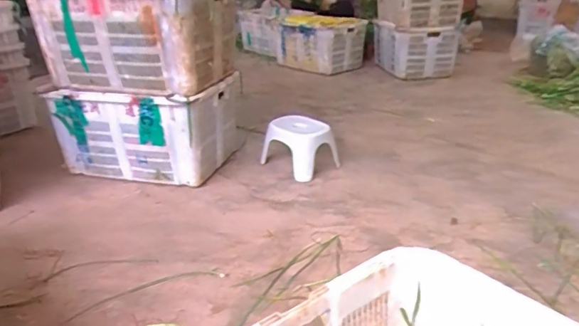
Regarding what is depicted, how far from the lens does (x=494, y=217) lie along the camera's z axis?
146.7 centimetres

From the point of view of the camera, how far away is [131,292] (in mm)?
1140

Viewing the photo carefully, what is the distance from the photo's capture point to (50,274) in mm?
1203

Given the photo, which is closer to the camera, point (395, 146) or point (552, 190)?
point (552, 190)

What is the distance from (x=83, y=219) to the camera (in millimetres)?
1459

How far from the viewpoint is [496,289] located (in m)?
0.601

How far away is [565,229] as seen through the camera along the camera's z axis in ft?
4.507

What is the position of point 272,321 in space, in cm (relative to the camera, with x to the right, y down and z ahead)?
(-2.1, 19.6, 55.4)

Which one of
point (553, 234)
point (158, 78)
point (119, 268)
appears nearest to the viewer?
point (119, 268)

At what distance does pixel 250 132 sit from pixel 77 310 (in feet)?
4.098

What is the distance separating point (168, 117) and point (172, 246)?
45.1cm

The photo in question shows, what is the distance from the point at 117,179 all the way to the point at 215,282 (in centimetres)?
69.4

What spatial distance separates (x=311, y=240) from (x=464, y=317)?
29.19 inches

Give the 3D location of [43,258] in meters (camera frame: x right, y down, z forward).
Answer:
(-0.686, 0.266, 1.243)

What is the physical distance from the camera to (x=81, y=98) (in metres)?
1.504

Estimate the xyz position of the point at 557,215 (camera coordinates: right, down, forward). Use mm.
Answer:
(871, 170, 1453)

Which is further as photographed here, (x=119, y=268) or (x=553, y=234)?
(x=553, y=234)

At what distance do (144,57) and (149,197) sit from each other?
19.48 inches

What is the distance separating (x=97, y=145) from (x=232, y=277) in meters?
0.776

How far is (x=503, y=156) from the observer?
6.278ft

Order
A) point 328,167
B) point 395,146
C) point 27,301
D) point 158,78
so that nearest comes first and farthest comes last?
1. point 27,301
2. point 158,78
3. point 328,167
4. point 395,146

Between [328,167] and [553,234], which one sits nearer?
[553,234]

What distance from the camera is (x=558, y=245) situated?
1301mm
